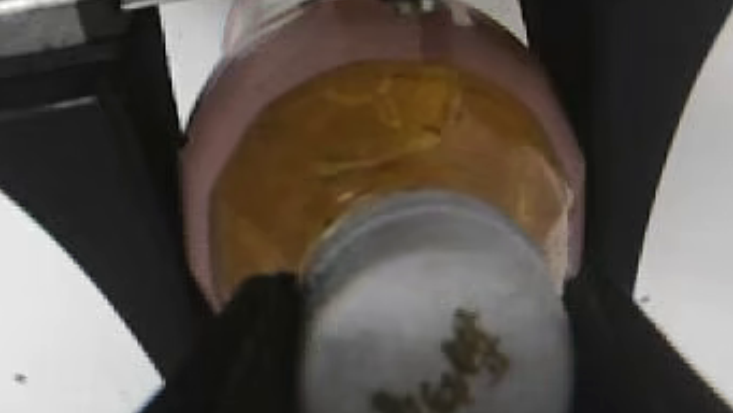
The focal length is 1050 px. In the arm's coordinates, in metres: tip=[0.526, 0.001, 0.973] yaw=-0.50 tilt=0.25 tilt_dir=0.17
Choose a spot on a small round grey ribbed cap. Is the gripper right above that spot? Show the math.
Small round grey ribbed cap: at (435, 358)
Spot straight below the gripper: (436, 362)
Offset right in the image: about -0.004 m
Offset up in the image: about 0.009 m
Image right, in the arm's axes = (cos(yaw), sin(yaw)) = (cos(-0.50), sin(-0.50)) = (0.878, -0.479)
Image up, in the arm's axes = (-sin(yaw), cos(yaw)) = (0.479, 0.878)
Move = offset right * image right + offset up * image up = -0.004 * (0.878, -0.479) + 0.009 * (0.479, 0.878) = (0.001, 0.010) m
Target = tip + move = (0.526, 0.001) + (0.001, 0.010) = (0.527, 0.011) m
Length of the move = sqrt(0.001^2 + 0.010^2) = 0.010 m
Lined up (within 0.02 m)? 0.010 < 0.02, so yes
